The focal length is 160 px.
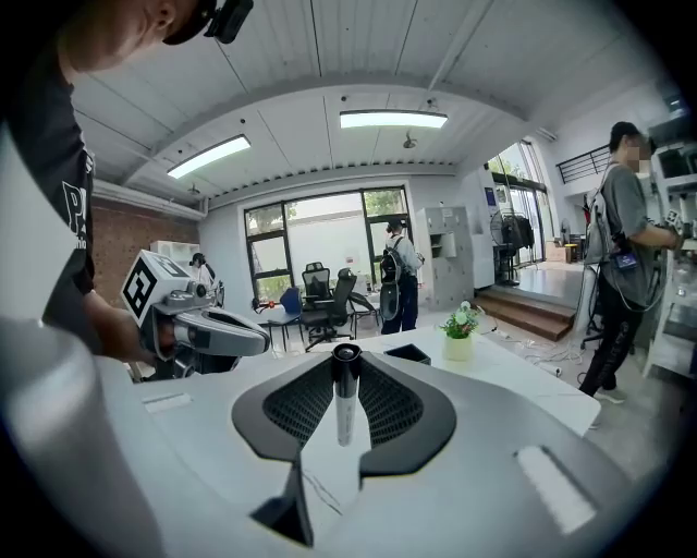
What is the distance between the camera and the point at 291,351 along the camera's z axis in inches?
81.42

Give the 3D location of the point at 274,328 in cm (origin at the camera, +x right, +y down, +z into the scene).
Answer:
(-144.5, 107.5, 294.4)

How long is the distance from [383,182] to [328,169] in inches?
45.14

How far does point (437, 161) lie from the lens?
279.2cm

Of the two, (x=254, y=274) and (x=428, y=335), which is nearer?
(x=428, y=335)

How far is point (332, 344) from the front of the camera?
0.723m

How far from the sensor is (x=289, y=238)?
10.819ft

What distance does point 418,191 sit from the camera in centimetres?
305.0

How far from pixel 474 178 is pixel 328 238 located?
3730mm

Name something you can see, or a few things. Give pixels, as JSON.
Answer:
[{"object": "slim pen", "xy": [345, 395]}]

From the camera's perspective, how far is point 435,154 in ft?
8.282

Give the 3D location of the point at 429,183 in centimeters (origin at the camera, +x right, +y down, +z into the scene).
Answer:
(170.6, -190.7, 303.9)

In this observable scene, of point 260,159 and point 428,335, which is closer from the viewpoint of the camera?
point 428,335

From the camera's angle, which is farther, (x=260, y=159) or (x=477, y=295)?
(x=477, y=295)

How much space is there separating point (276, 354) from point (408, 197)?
368.7 cm

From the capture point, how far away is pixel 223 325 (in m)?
0.159

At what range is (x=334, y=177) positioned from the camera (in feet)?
9.426

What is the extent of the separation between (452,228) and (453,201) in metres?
0.941
